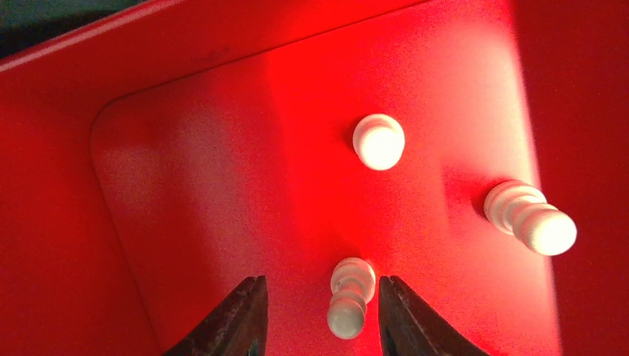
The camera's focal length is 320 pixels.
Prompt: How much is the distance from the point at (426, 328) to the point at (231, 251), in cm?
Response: 8.1

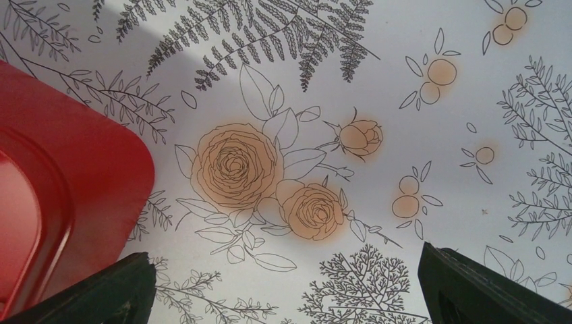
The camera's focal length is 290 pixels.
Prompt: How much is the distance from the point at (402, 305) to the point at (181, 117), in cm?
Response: 13.8

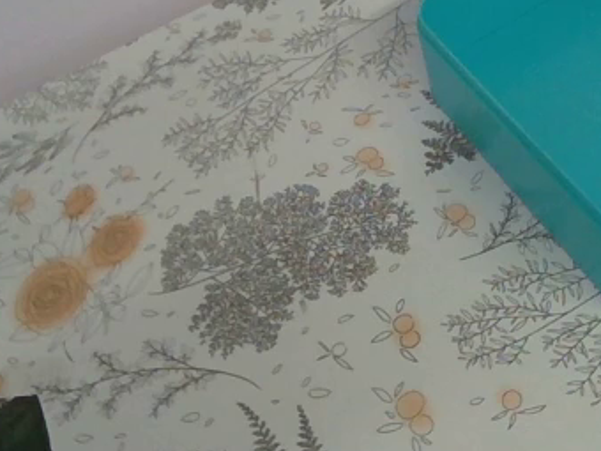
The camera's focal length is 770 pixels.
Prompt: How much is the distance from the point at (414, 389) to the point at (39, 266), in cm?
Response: 21.4

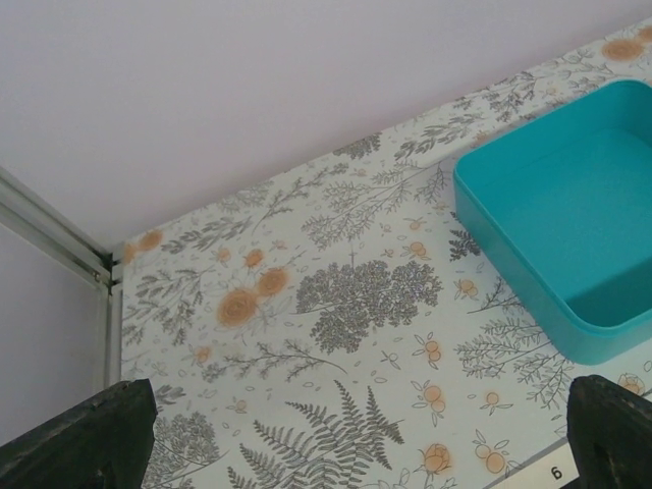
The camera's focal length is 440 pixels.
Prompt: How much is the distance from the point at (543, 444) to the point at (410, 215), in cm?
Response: 22.2

